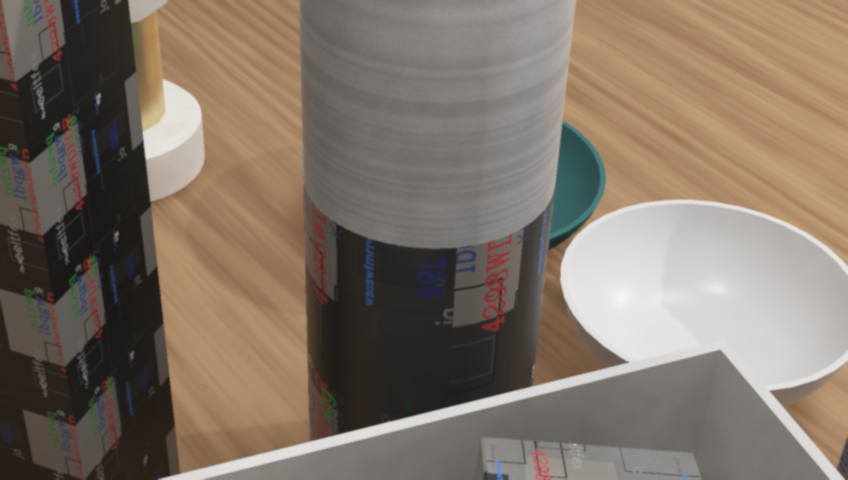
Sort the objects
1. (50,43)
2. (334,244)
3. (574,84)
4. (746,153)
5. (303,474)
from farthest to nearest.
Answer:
(574,84) > (746,153) > (334,244) > (303,474) > (50,43)

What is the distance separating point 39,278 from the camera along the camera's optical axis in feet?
1.34

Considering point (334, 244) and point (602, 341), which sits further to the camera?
point (602, 341)

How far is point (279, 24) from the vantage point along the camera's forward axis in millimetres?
876

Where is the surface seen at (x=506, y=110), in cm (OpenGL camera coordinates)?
(2.5, 3.9, -40.1)

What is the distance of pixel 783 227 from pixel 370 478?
301mm

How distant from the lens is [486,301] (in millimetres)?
444

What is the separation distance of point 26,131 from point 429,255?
0.429ft

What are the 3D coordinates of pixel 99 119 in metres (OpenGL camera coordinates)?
(-0.102, 0.038, -0.412)

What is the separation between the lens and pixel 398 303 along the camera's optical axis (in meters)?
0.44

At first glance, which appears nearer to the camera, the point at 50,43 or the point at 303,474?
the point at 50,43

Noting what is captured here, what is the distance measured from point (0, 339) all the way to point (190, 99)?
31.3cm

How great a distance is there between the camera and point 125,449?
486 millimetres

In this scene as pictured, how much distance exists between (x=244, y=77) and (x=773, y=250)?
0.35 meters

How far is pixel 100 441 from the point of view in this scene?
465 millimetres

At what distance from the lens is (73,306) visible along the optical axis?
425 mm

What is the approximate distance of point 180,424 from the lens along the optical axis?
1.884ft
